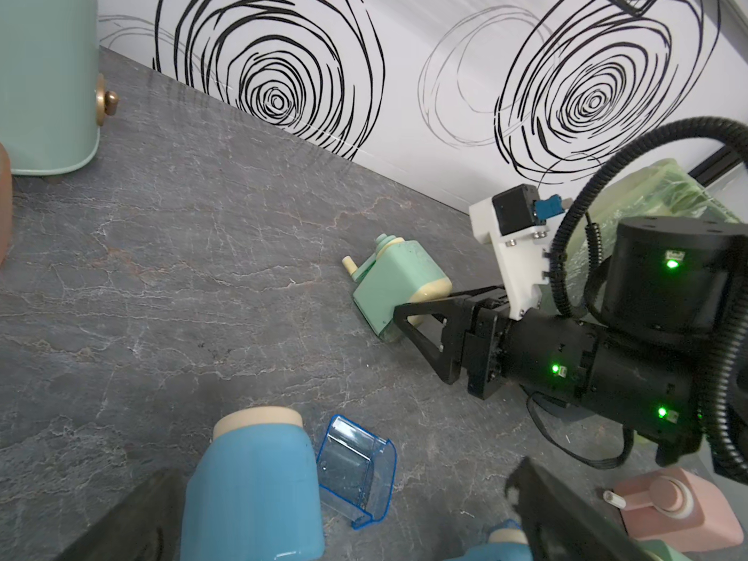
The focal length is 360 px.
The side offset from the fingertips to the blue sharpener located at (x=251, y=488) works out to 4.3 centimeters left.
For pointing at the blue sharpener located at (x=251, y=488), the required shift in the wrist image is down.
The fingertips would come level with the blue sharpener located at (x=251, y=488) after a forward move of 4.2 centimeters.
